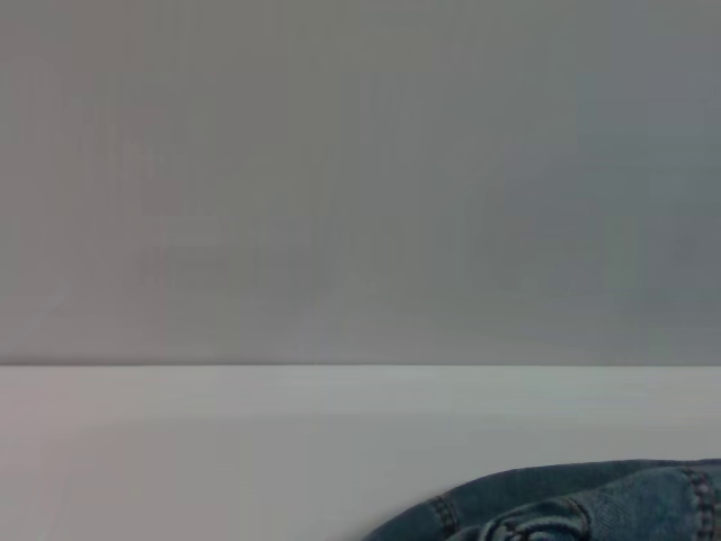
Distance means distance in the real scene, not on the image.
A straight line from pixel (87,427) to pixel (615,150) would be 30.7 centimetres long.
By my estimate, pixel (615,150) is 34.7 centimetres from the camera.
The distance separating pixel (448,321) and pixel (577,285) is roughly 7.9 centimetres.
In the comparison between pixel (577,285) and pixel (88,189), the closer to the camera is pixel (88,189).
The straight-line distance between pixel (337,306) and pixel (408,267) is 4.7 centimetres.
